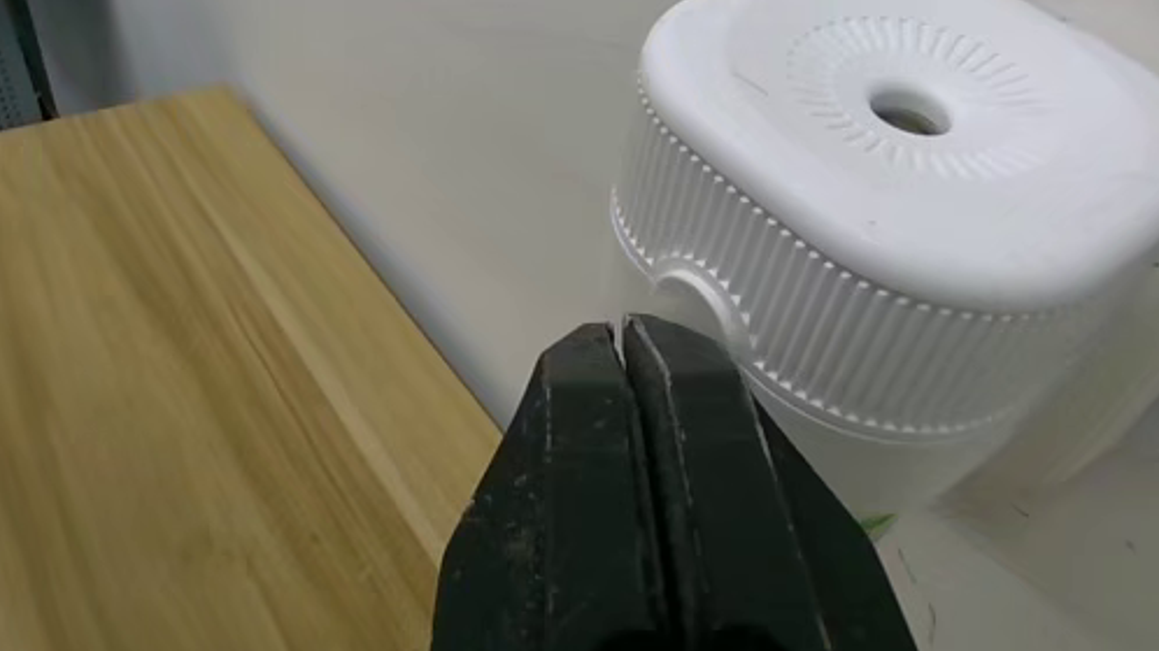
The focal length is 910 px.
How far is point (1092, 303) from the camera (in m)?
0.08
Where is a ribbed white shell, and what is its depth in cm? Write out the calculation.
Pixel: (862, 356)
Opposite edges: (613, 205), (1044, 387)
Size in pixels = sqrt((1044 - 613)**2 + (387 - 205)**2) = 468 px
True size ~ 4.8 cm
Depth = focal length * true size / size in pixels = 910 * 4.8 / 468 = 9.3 cm
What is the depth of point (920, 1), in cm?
11.0
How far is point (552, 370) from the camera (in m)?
0.08
